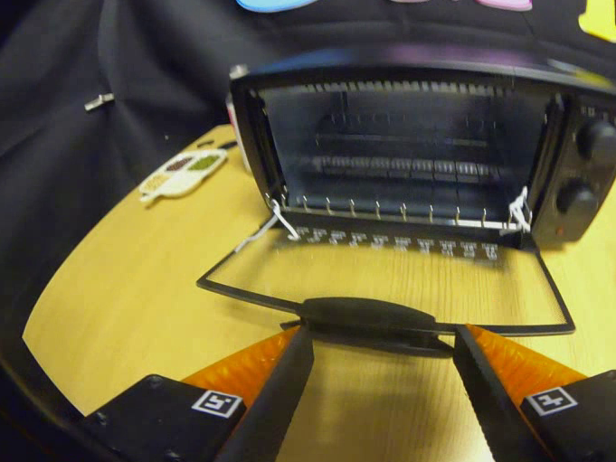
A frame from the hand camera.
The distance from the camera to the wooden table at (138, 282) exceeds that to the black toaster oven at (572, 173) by 175 millimetres.
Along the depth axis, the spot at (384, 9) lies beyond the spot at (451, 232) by 242 millimetres.
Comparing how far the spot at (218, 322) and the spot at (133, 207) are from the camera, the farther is the spot at (133, 207).
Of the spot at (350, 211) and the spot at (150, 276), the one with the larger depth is the spot at (150, 276).
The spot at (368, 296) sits 240 millimetres from the camera.
